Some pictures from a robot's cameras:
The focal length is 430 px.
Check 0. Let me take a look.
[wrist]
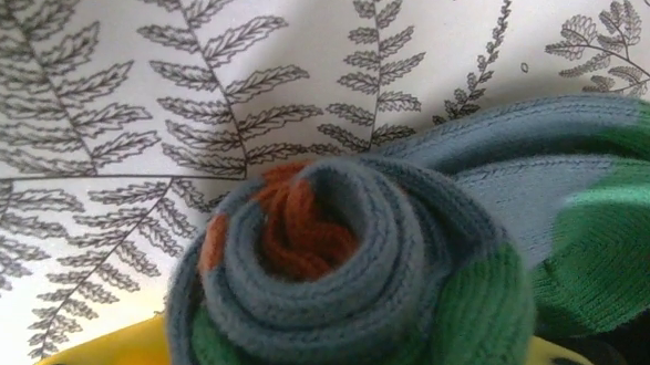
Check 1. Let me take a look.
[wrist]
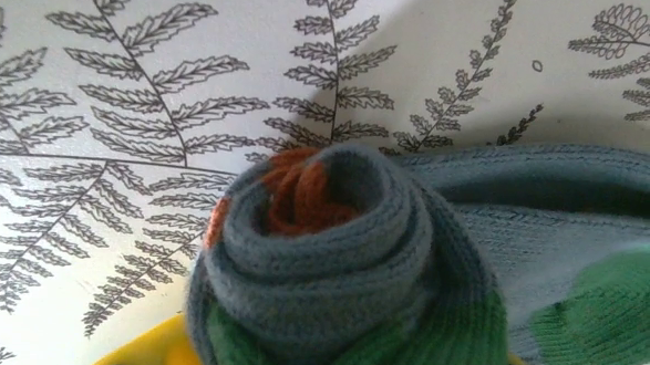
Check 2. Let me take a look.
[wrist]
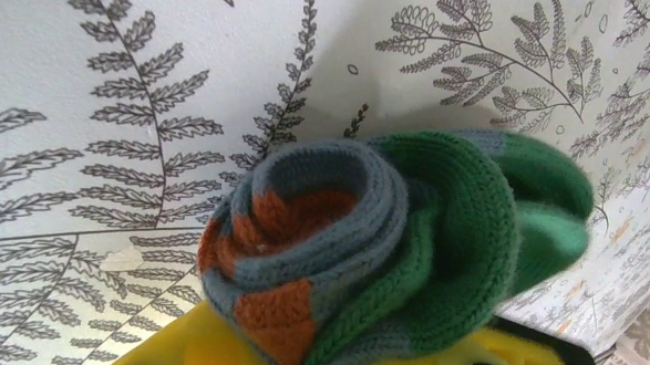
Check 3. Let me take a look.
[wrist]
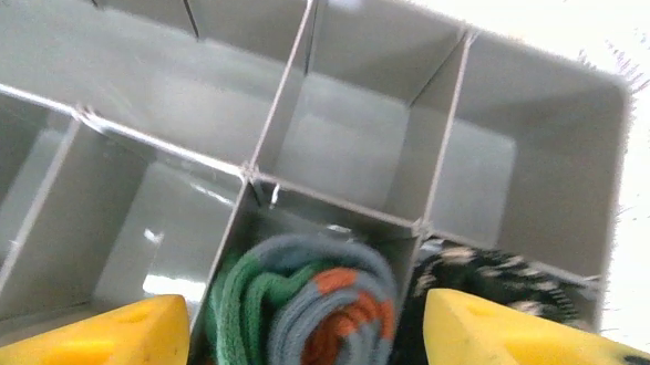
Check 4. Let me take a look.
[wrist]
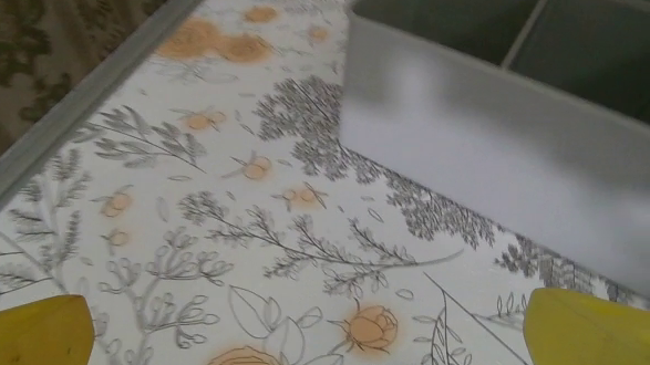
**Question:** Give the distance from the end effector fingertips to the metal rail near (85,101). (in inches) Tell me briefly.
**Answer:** The metal rail near (85,101) is 8.9 in away.

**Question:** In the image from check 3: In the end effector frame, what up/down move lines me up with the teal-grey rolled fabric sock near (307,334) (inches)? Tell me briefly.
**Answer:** Just 0.6 in down.

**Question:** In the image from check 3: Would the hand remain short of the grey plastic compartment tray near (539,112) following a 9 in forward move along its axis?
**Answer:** No.

